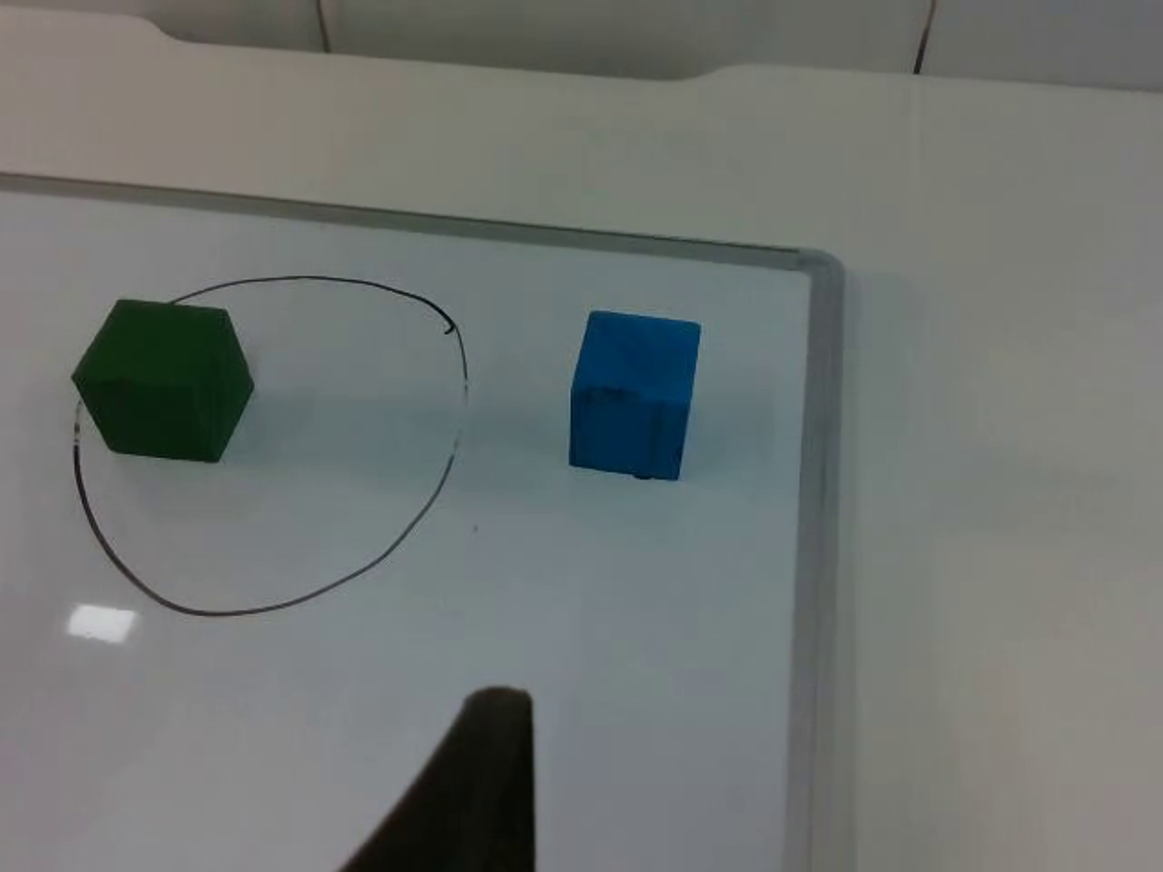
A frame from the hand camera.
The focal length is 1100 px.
Input: Judging by the image, how wide do you think the green cube near column 164, row 382 is? Tell me briefly.
Output: Just about 7.6 cm.
Input: What's the real length of the blue cube near column 636, row 362, longest dimension? Tell me briefly.
Output: That's around 6.8 cm.
Input: Check whether the width of the blue cube near column 636, row 362 is under 7.1 cm. True or false?
Output: true
